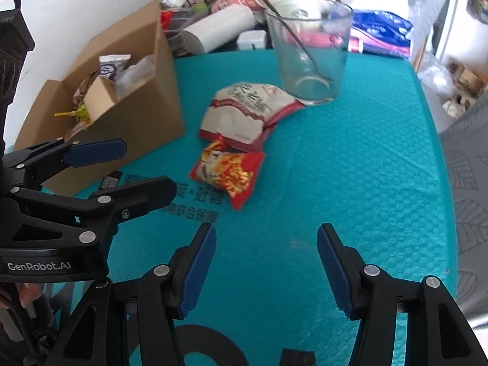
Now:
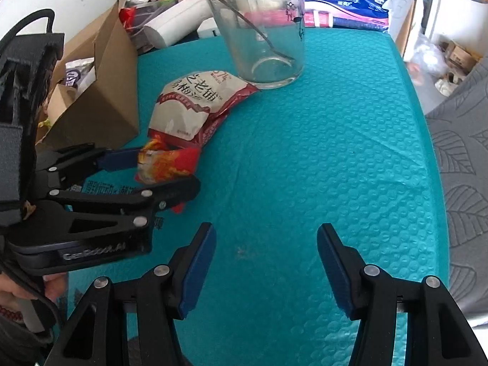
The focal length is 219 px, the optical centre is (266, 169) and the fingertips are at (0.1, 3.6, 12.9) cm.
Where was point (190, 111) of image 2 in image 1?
[249, 118]
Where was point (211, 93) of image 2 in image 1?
[262, 103]
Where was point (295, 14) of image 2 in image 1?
[339, 41]
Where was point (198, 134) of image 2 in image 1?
[257, 139]
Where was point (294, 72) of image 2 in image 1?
[333, 92]
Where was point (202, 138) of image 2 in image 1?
[259, 143]
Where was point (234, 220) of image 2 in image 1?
[288, 215]
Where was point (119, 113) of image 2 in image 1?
[171, 113]
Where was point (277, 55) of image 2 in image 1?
[317, 75]
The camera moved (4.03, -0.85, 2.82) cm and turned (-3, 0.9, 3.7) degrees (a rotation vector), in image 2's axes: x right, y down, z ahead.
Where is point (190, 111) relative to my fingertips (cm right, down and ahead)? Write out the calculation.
Match in image 1: (249, 118)
Lens distortion: too large to triangulate
Estimated depth ≈ 16.9 cm
Right of the camera ≈ -6.3 cm
Down from the camera ≈ -4.8 cm
From the fingertips = (right, down, depth) − fingertips = (-6.3, -4.8, 16.9) − (0.1, 3.6, 12.9) = (-6.4, -8.4, 4.0) cm
Is that point where the fingertips would close? no
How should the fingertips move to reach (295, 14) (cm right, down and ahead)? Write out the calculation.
Match in image 1: (339, 41)
Lens distortion: too large to triangulate
Estimated depth ≈ 14.1 cm
Right of the camera ≈ 2.3 cm
Down from the camera ≈ -12.4 cm
From the fingertips = (right, down, depth) − fingertips = (2.3, -12.4, 14.1) − (0.1, 3.6, 12.9) = (2.2, -16.0, 1.2) cm
Is that point where the fingertips would close? no
